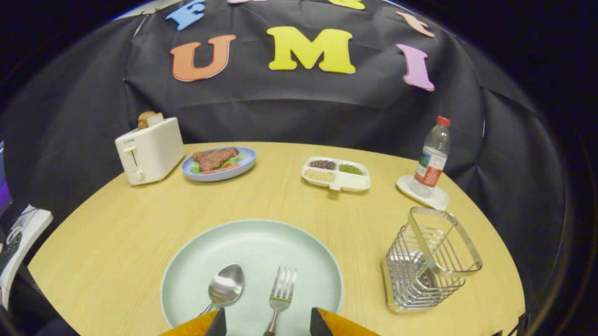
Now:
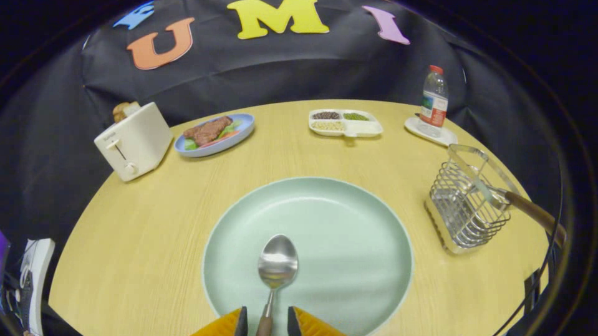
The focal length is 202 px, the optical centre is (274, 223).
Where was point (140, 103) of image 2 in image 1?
[164, 116]
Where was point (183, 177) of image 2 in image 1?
[179, 195]
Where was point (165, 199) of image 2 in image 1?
[157, 212]
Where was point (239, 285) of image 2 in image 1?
[189, 297]
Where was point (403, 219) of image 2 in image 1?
[353, 272]
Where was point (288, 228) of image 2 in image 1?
[245, 260]
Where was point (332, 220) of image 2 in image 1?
[284, 262]
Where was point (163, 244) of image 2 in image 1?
[143, 249]
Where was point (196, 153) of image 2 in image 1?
[196, 177]
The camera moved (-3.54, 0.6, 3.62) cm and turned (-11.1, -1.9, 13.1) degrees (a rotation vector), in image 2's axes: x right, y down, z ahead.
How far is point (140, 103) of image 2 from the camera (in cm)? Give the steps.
Same point in image 1: (164, 116)
Lens distortion: too large to triangulate
Estimated depth ~ 54.4 cm
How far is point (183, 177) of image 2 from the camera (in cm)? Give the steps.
Same point in image 1: (179, 195)
Lens distortion: too large to triangulate
Estimated depth ~ 32.7 cm
